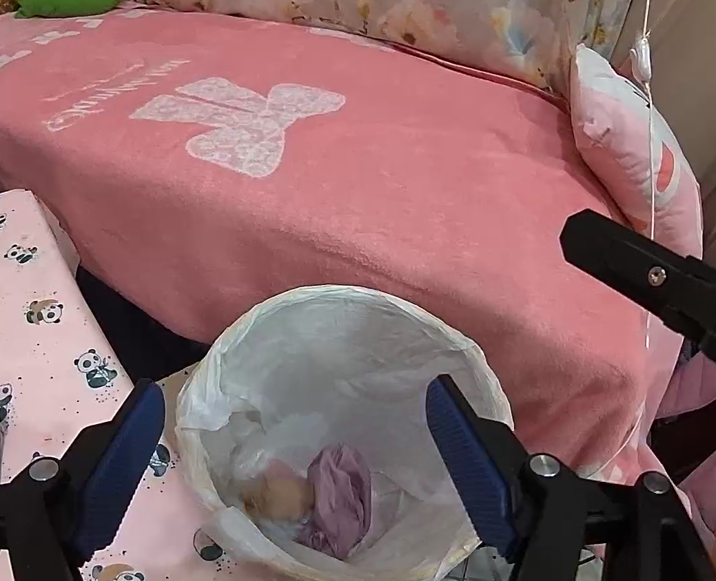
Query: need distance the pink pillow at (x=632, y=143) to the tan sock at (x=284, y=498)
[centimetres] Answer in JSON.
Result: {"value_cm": 63.8}
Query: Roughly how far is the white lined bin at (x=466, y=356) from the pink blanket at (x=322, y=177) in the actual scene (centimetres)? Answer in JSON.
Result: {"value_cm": 22.8}
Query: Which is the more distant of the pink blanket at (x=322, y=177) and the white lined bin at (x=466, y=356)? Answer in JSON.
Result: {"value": "pink blanket"}
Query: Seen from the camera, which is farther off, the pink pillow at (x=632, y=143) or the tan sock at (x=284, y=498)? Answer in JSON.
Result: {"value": "pink pillow"}
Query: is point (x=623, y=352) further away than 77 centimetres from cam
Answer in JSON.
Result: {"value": false}
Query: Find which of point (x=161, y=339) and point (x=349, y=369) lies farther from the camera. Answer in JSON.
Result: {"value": "point (x=161, y=339)"}
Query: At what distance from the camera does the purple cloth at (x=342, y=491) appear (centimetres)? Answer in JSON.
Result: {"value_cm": 41.6}
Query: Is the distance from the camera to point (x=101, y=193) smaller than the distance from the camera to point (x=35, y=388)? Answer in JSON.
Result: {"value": false}
